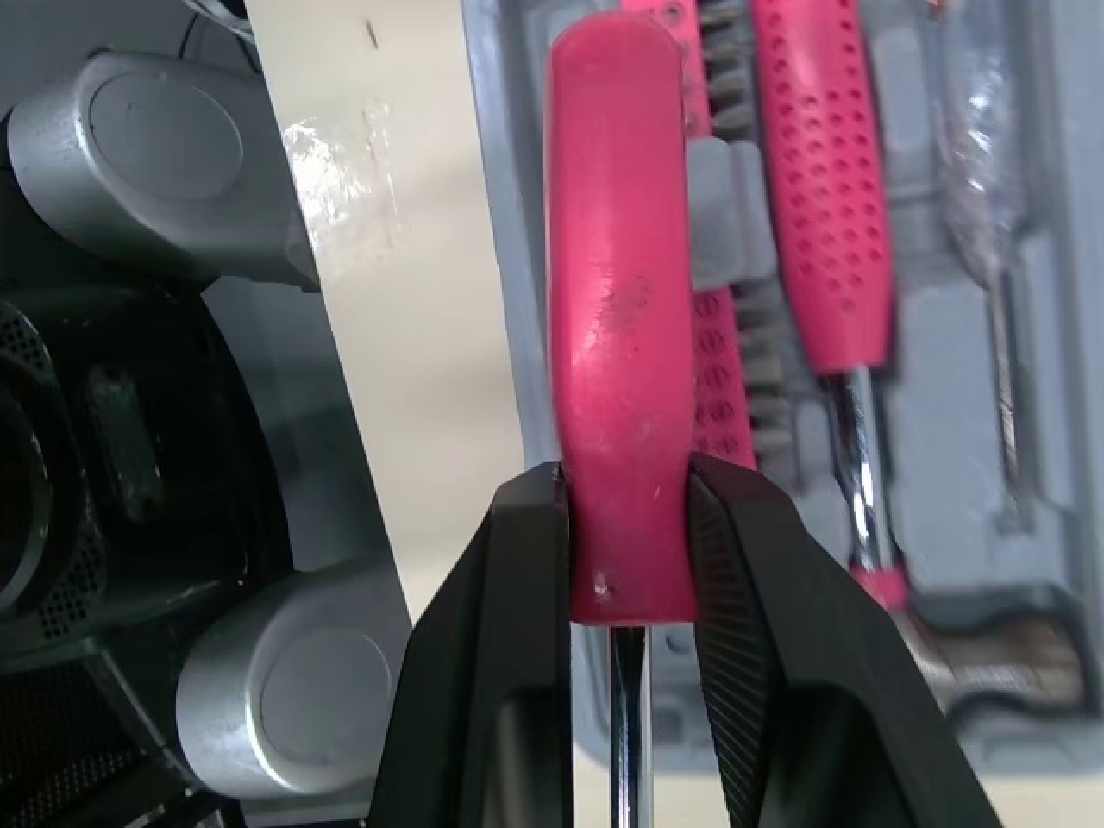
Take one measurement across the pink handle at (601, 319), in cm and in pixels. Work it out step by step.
Physical span: about 1.9 cm
Opposite edges: (550, 321), (691, 317)
Span in pixels = sqrt((691 - 550)^2 + (321 - 317)^2) = 141 px
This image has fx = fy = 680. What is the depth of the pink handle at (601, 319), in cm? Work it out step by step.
Distance = focal length * physical span / span in pixels = 680 * 1.9 / 141 = 9.2 cm
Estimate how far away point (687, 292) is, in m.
0.091
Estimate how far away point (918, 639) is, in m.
0.140
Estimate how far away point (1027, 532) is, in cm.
13.3
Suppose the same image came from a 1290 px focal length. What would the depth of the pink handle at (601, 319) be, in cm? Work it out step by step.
Distance = focal length * physical span / span in pixels = 1290 * 1.9 / 141 = 17.4 cm
